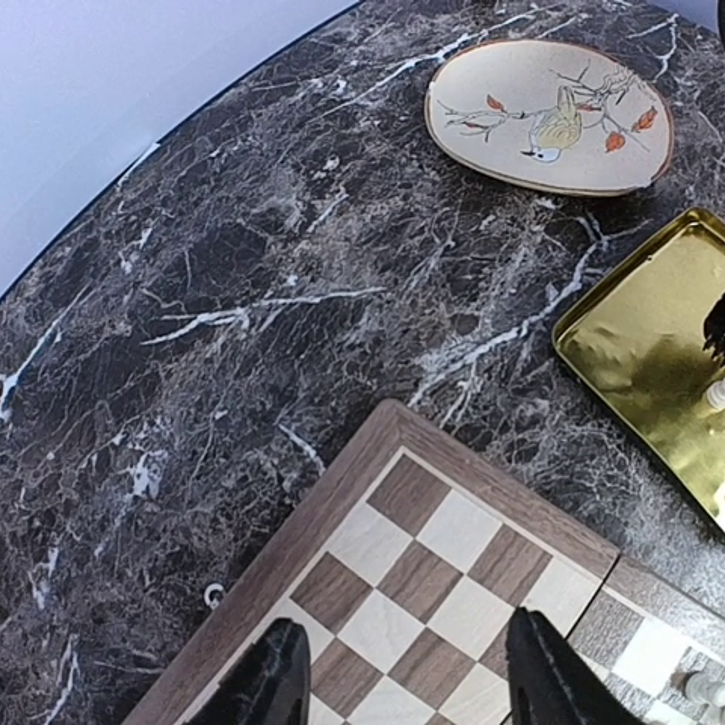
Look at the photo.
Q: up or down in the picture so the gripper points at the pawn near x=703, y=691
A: Shift down.
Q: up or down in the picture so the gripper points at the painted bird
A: Shift up.
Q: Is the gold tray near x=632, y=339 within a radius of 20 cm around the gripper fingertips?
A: no
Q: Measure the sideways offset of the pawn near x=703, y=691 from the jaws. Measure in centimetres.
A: 14.0 cm right, more or less.
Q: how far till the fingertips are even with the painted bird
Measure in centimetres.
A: Approximately 33.9 cm.
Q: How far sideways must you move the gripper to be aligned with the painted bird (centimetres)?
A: 12.0 cm right, approximately.
